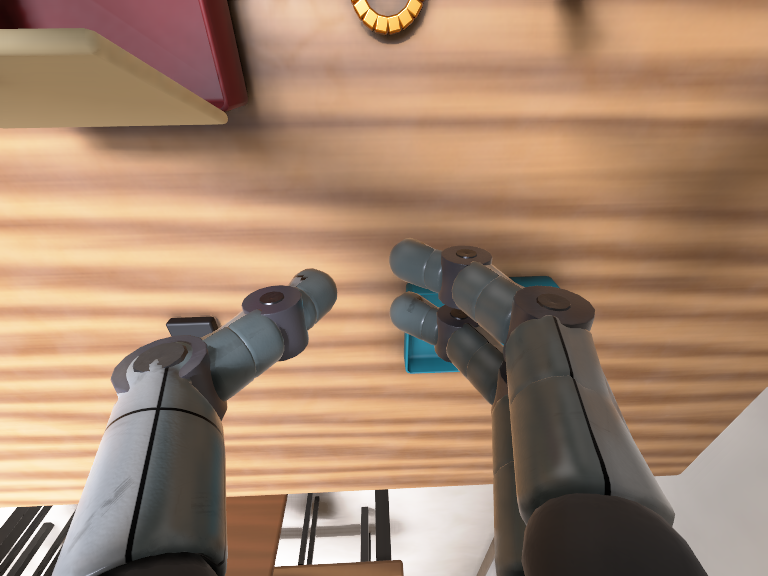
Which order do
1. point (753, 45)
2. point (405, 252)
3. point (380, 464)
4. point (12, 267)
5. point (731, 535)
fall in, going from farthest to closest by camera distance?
point (731, 535) > point (380, 464) > point (12, 267) > point (753, 45) > point (405, 252)

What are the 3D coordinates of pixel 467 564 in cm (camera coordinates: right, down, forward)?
(78.5, 260.0, 306.5)

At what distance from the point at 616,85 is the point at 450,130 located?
13.2 cm

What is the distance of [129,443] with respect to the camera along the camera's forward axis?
2.24 inches

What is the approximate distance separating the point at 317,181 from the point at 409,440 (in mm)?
427

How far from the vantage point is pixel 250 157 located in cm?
27.5

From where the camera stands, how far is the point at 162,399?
6.6cm

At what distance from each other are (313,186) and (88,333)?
0.324m

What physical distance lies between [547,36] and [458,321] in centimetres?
24.9

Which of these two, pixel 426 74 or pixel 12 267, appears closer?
pixel 426 74

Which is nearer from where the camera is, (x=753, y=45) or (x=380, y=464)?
(x=753, y=45)

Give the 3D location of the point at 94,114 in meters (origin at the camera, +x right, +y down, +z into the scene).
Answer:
(-0.165, -0.099, 0.186)

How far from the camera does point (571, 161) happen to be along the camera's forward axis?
288 millimetres

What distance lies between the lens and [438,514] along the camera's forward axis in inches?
95.28

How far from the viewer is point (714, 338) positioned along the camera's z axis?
1.380ft

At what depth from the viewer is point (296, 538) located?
8.422 feet

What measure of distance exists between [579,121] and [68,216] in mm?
457

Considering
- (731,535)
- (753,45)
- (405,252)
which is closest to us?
(405,252)

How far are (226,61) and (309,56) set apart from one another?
0.192 ft

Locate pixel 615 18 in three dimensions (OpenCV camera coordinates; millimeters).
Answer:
(165, -192, 233)

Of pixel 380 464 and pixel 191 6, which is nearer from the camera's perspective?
pixel 191 6

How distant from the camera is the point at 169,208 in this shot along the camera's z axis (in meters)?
0.297

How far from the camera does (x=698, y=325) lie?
40.7cm
